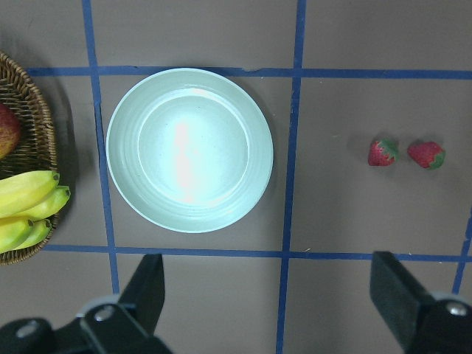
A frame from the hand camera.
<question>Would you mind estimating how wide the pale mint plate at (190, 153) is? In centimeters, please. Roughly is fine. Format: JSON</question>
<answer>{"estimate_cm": 20}</answer>
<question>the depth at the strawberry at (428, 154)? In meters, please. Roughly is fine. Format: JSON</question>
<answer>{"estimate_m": 0.39}</answer>
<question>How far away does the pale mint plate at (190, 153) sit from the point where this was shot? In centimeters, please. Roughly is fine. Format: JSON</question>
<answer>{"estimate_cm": 42}</answer>
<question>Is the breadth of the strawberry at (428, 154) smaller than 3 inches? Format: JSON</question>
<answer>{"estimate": true}</answer>
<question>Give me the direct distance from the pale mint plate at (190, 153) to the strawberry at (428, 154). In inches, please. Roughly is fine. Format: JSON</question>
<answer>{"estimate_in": 11}</answer>
